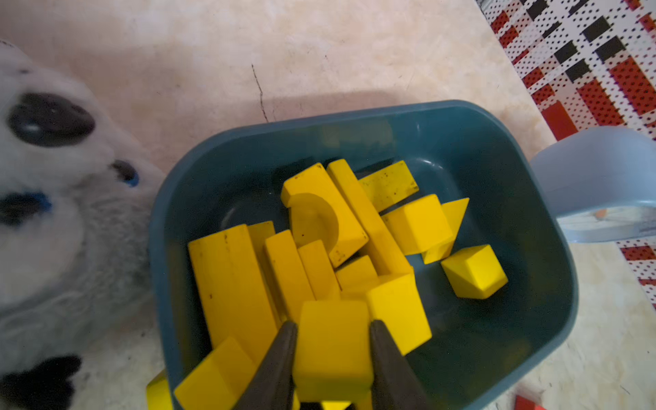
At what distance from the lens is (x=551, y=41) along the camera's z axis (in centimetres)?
35.3

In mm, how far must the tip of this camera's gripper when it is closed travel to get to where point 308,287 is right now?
35

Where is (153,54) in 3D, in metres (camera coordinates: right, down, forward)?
(-0.147, -0.114, 0.189)

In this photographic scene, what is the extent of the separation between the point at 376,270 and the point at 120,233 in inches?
5.13

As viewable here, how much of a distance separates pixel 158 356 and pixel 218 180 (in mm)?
106

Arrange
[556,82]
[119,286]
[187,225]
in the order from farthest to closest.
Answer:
[556,82] → [187,225] → [119,286]

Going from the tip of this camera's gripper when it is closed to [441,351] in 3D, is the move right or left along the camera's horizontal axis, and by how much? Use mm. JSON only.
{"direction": "right", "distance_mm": 78}

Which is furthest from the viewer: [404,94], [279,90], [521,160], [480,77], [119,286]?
[480,77]

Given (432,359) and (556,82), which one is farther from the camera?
(556,82)

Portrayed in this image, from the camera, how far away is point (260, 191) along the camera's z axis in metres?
0.17

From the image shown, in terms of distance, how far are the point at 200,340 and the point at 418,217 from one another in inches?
5.17

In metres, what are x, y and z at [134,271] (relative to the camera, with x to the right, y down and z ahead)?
(-0.083, 0.027, 0.097)

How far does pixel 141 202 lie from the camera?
0.339ft

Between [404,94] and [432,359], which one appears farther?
[404,94]

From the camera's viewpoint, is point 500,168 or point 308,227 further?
point 500,168

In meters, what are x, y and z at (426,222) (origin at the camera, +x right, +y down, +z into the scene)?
(0.060, 0.012, 0.145)

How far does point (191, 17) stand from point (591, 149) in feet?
1.20

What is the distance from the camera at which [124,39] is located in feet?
0.61

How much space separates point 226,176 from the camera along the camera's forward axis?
137 mm

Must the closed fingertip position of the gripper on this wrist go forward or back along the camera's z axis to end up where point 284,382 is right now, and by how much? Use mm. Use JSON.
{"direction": "back", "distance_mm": 25}

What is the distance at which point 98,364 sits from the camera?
13.0 cm

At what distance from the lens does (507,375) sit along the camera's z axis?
12.6cm

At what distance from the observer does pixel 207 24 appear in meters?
0.21

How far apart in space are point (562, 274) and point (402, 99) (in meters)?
0.20

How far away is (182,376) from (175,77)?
0.20 meters

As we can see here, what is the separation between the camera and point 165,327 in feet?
0.30

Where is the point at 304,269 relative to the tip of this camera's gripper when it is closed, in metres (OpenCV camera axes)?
(-0.015, -0.015, 0.035)
